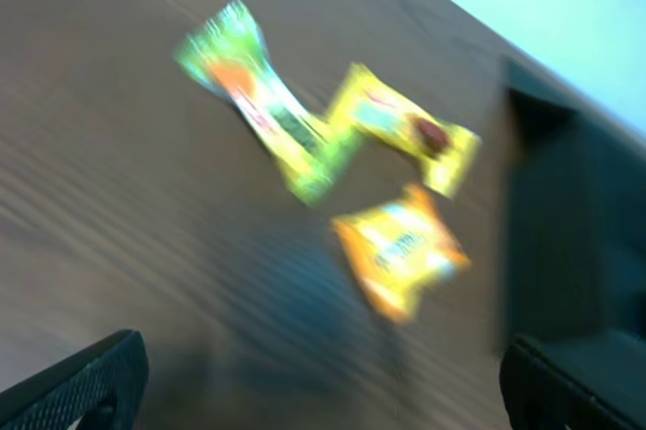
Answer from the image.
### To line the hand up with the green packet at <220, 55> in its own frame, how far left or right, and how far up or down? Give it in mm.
Left by 62 mm, up by 56 mm

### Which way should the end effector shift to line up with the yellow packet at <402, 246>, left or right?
Right

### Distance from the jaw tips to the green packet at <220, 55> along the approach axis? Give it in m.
Roughly 0.185 m

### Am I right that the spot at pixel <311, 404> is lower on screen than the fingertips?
Yes

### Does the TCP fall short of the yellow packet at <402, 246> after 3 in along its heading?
Yes

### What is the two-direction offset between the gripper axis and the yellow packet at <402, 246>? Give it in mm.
Right by 48 mm, down by 44 mm

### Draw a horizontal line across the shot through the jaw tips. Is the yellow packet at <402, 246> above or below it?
Above

